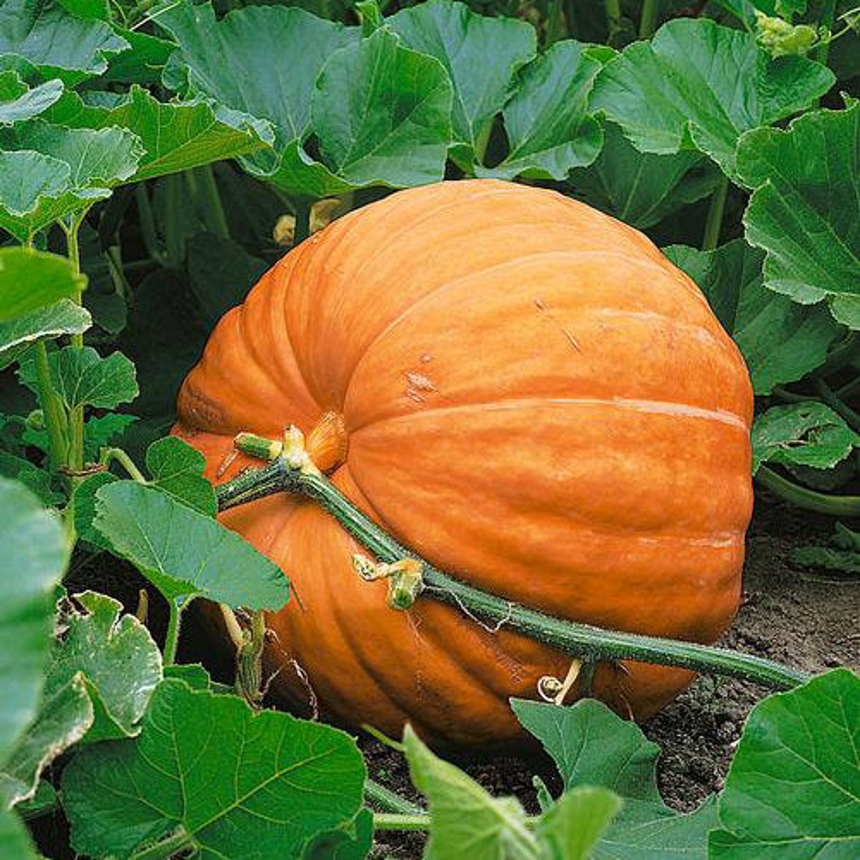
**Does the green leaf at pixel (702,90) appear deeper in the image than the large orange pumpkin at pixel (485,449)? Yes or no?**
Yes.

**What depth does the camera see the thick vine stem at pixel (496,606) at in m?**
2.12 m.

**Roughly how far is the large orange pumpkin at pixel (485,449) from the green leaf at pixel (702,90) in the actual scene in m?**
0.73 m.

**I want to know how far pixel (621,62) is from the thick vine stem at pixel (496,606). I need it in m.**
0.80 m.

